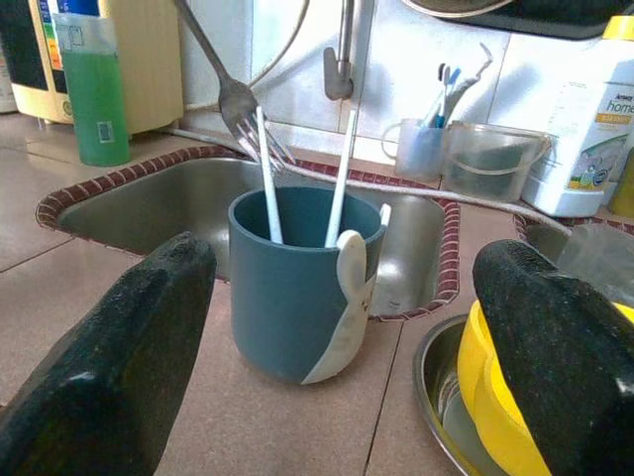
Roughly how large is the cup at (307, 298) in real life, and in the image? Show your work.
True size ≈ 11.4 cm
Edges: (307, 187), (307, 384)
Size in the image = 384 - 187 = 197 px
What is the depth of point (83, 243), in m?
0.35
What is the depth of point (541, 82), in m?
0.54
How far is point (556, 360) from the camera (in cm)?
6.8
